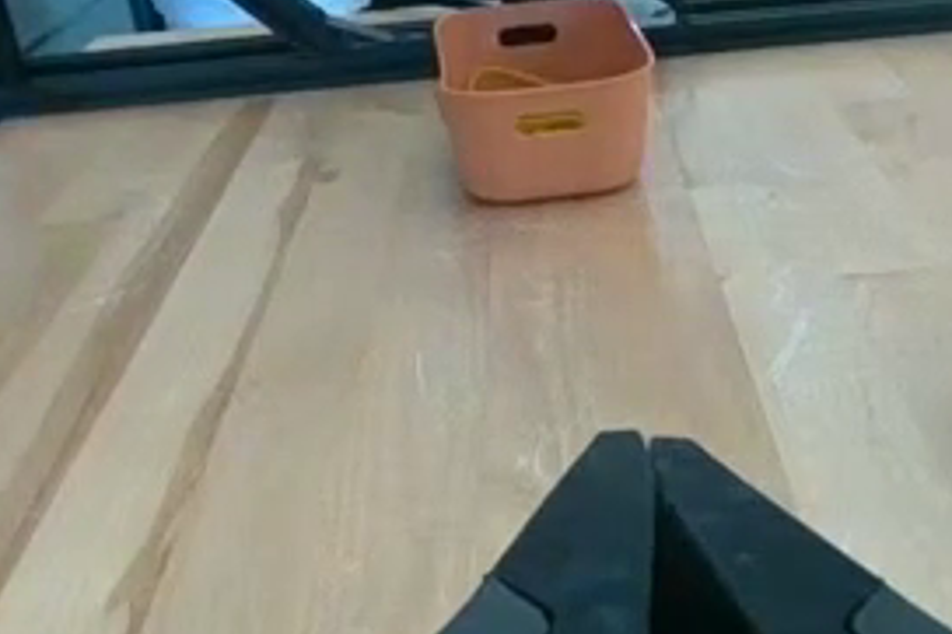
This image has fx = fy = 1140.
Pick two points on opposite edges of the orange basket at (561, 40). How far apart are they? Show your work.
Actual size: about 9.4 cm
Edges: (442, 106), (649, 95)
Size in pixels = sqrt((649 - 442)^2 + (106 - 95)^2) = 207 px
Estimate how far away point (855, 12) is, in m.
0.727
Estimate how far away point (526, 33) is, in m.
0.641
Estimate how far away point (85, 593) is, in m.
0.328
